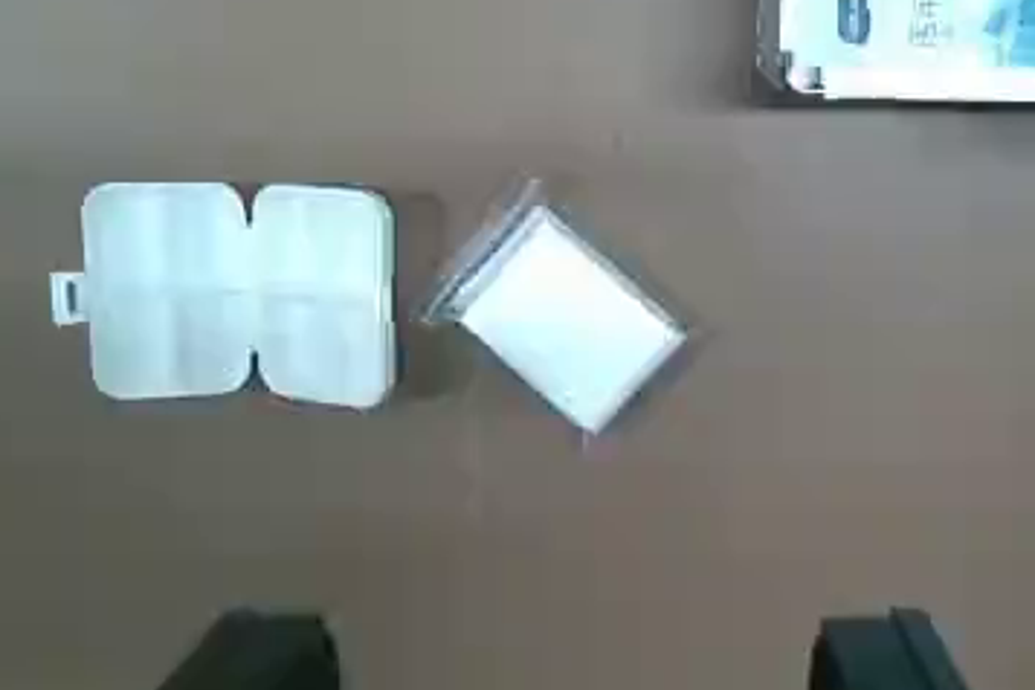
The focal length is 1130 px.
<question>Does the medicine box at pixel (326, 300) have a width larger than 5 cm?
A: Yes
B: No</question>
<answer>A: Yes</answer>
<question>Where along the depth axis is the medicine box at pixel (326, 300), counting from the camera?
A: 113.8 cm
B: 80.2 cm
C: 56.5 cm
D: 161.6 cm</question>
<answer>C: 56.5 cm</answer>
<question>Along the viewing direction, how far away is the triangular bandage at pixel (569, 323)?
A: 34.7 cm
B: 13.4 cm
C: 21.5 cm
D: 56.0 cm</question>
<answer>D: 56.0 cm</answer>
